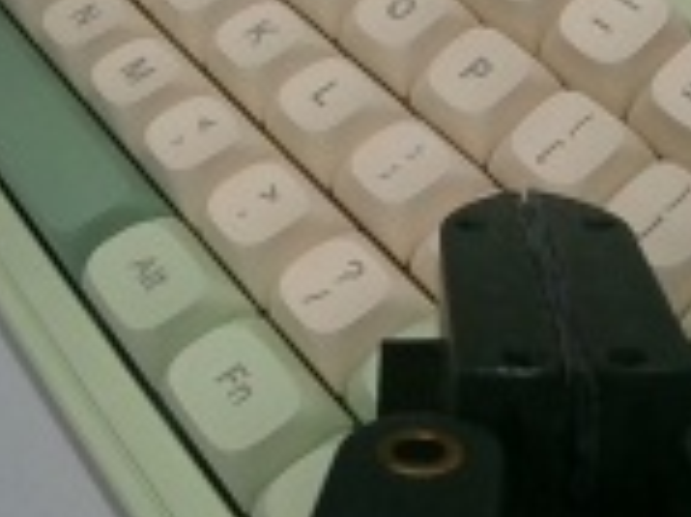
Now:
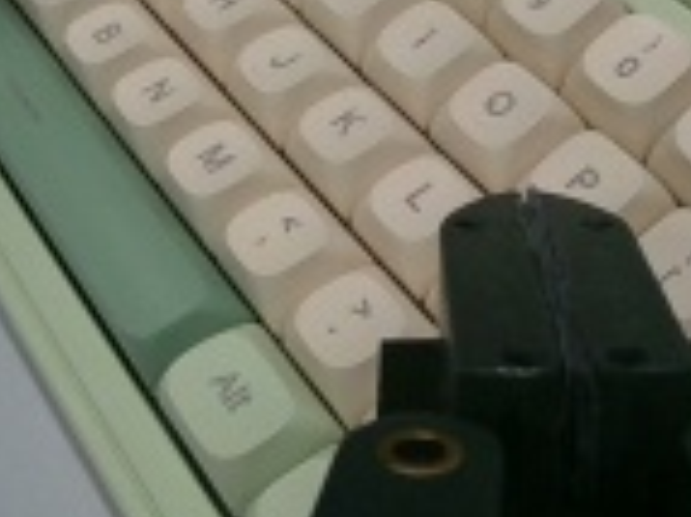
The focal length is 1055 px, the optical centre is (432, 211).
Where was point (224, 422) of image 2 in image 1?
[141, 299]
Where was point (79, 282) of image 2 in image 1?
[11, 191]
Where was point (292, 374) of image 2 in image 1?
[206, 256]
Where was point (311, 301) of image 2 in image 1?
[223, 189]
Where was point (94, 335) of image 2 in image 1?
[23, 235]
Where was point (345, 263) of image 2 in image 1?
[255, 155]
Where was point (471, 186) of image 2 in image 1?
[373, 82]
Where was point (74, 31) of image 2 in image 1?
out of view
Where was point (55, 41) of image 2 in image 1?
out of view
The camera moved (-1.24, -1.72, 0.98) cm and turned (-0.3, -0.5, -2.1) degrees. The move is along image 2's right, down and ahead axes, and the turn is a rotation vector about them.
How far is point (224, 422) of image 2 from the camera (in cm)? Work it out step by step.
Match in image 1: (141, 299)
Lens distortion: small
Without the rotation = (141, 299) rotated by (0.3, 0.5, 2.1) degrees = (148, 283)
Disparity in y = 283 − 422 = -139 px
Pixels from centre = 283 − 211 = 72 px
Depth = (focal length × move down − pixels from centre × move ahead) / disparity = (1055 × (-1.72) − 72 × 0.98) / (-139) = (-1814.6 − 70.56) / (-139) = -1885.16 / (-139) = 13.6 cm
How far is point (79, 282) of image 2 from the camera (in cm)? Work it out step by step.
Match in image 1: (11, 191)
Lens distortion: small
Without the rotation = (11, 191) rotated by (0.3, 0.5, 2.1) degrees = (23, 170)
Disparity in y = 170 − 282 = -112 px
Pixels from centre = 170 − 211 = -41 px
Depth = (focal length × move down − pixels from centre × move ahead) / disparity = (1055 × (-1.72) − (-41) × 0.98) / (-112) = (-1814.6 − (-40.18)) / (-112) = -1774.42 / (-112) = 15.8 cm
